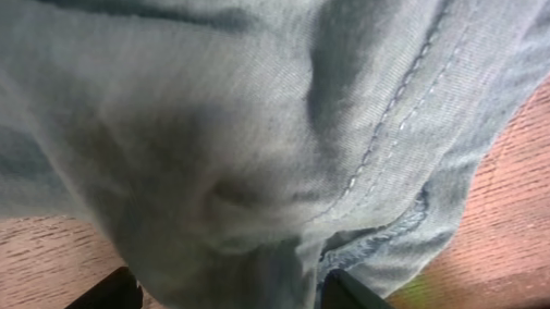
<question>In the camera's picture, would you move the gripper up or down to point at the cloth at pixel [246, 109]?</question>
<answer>up</answer>
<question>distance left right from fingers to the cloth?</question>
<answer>right by 0.4 cm</answer>
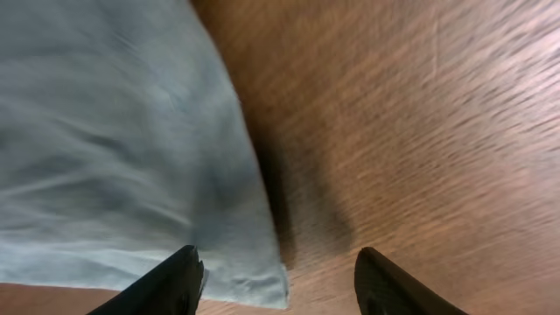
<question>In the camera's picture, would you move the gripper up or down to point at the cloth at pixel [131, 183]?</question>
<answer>up</answer>
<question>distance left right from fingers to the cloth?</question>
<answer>left by 4.8 cm</answer>
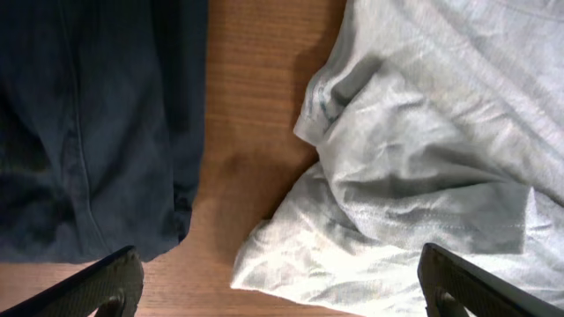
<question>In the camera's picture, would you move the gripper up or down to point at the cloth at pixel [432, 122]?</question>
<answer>up</answer>
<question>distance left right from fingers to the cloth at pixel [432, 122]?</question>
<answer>right by 9.2 cm</answer>
